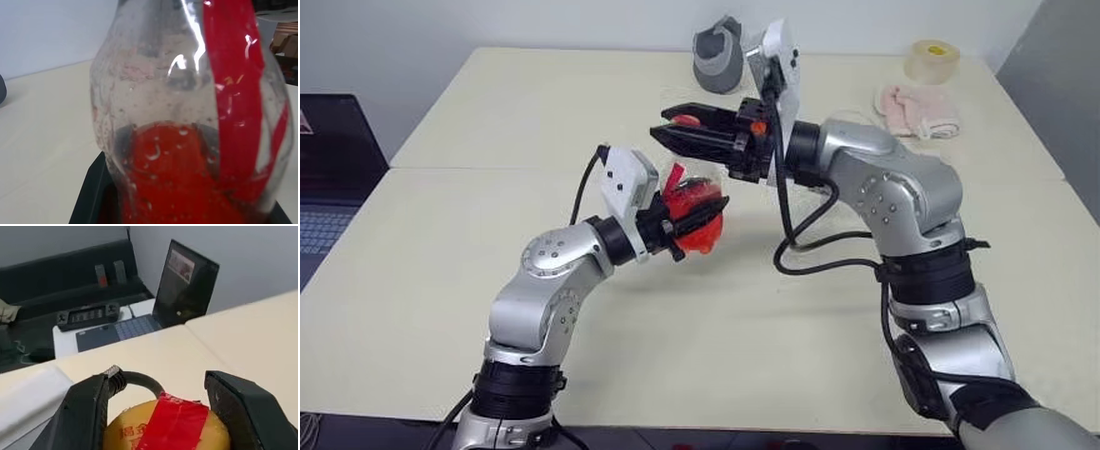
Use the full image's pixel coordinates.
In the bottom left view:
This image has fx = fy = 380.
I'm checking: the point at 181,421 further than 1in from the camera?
Yes
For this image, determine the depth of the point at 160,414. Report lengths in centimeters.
8.4cm
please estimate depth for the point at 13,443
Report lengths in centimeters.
12.4cm
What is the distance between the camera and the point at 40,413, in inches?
5.4in
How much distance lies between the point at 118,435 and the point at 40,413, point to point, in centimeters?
6.7cm
